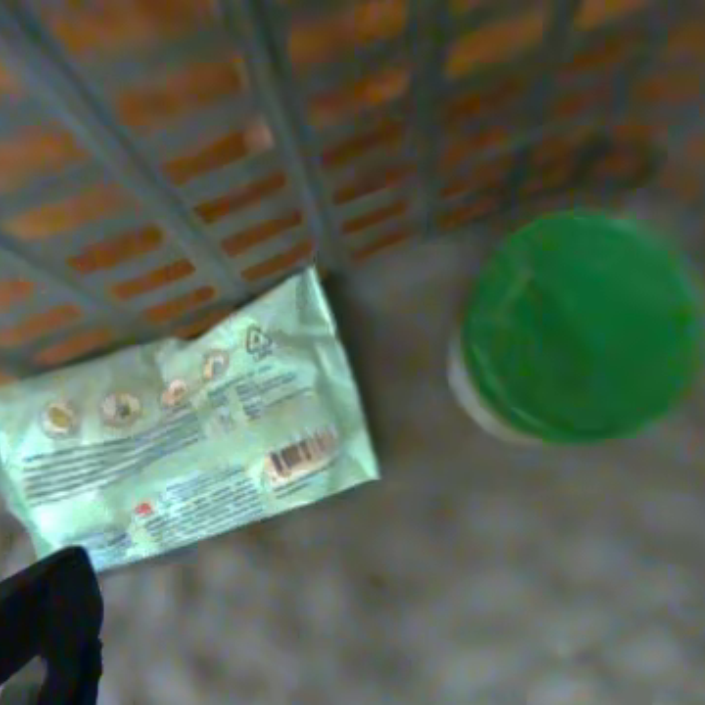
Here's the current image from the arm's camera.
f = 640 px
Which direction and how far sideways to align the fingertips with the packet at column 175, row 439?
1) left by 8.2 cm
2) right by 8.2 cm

1)

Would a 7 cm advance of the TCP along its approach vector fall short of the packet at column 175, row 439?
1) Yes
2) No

1)

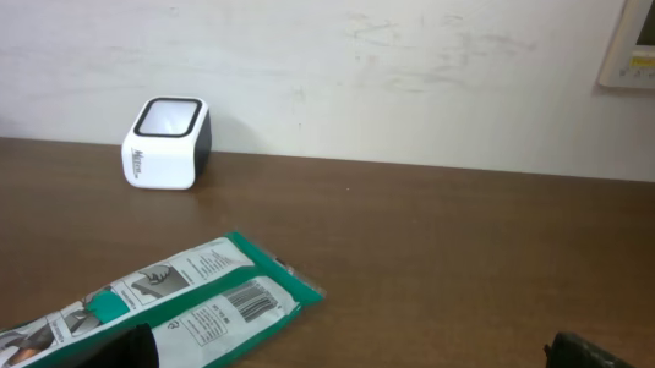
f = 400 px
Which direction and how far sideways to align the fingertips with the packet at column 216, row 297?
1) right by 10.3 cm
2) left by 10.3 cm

2)

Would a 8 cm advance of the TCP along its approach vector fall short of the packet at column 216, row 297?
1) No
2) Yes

2)

